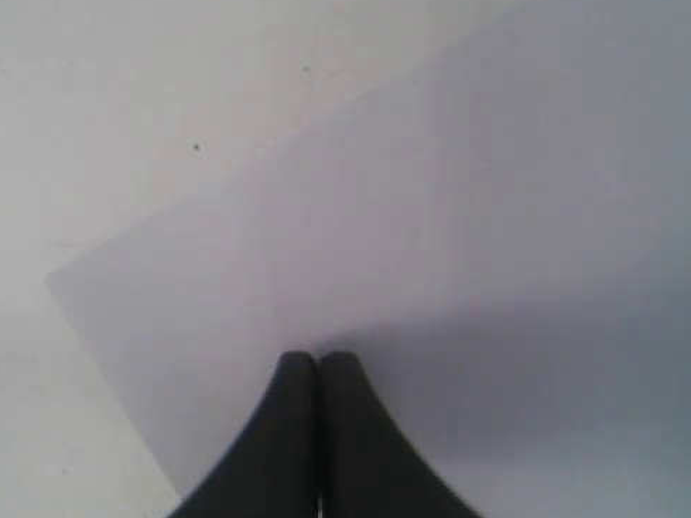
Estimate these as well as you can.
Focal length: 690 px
Looking through the camera, pixel (21, 381) is about 11.7 centimetres away.
In this image, the depth of the paper at (537, 195) is roughly 12.3 centimetres.
The range from the camera to pixel (191, 28) is 11.2 centimetres.
The picture puts pixel (106, 380) at a depth of 11.9 centimetres.
From the paper at (537, 195) to pixel (120, 28) it is 7.6 centimetres.
